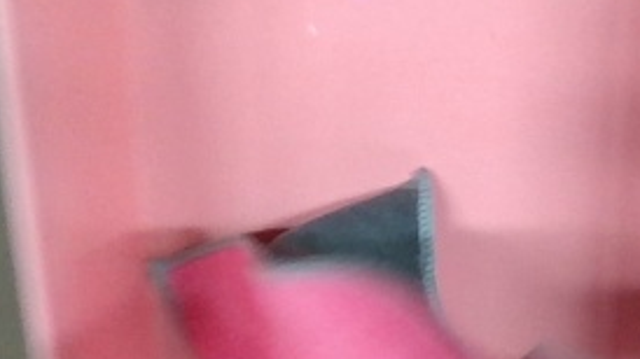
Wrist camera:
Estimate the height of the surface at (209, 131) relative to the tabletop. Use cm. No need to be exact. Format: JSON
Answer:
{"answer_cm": 0}
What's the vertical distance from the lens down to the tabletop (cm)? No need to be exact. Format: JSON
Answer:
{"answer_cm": 37}
